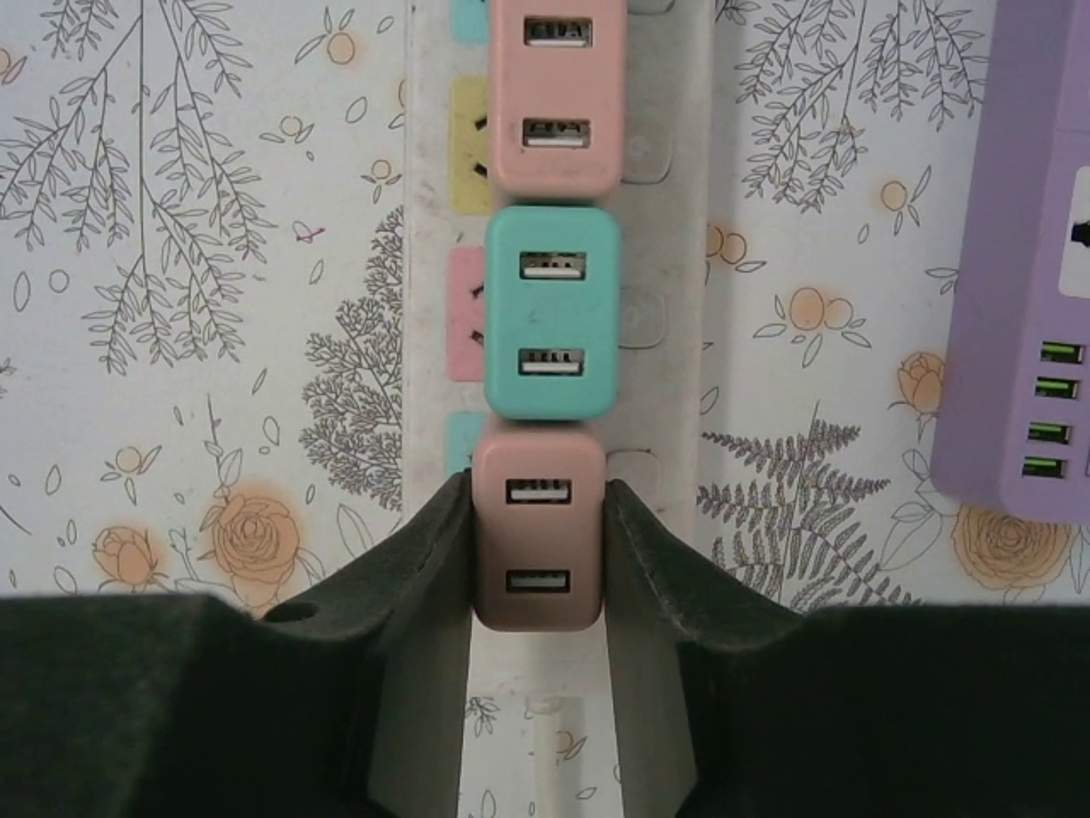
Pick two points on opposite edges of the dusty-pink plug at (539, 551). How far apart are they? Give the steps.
True size ≈ 4.0 cm
Edges: (539, 426), (539, 631)
Apparent size = 631 - 426 = 205 px
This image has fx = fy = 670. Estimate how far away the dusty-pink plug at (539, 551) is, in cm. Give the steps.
Distance = focal length · true size / apparent size = 670 · 4.0 / 205 = 13.1 cm
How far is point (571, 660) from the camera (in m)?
0.178
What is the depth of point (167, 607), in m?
0.035
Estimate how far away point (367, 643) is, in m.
0.059
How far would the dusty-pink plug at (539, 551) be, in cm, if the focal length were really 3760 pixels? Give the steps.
Distance = focal length · true size / apparent size = 3760 · 4.0 / 205 = 73.4 cm
